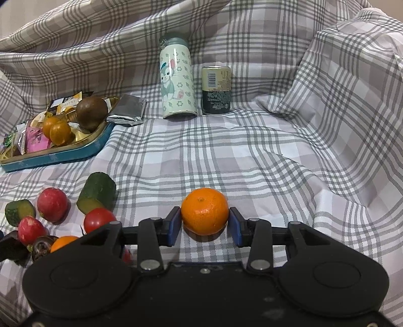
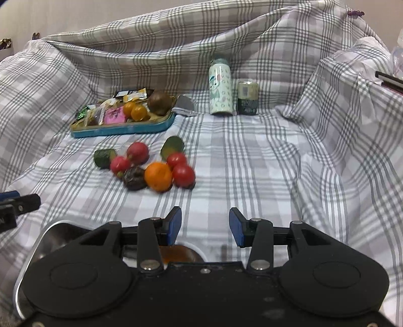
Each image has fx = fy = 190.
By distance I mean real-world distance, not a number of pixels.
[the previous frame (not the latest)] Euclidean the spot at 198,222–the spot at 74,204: 163 mm
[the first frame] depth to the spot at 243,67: 336 mm
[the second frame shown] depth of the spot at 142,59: 464 mm
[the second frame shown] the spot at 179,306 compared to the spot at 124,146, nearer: The spot at 179,306
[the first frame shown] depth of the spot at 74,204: 184 mm
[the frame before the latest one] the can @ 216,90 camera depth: 330 mm
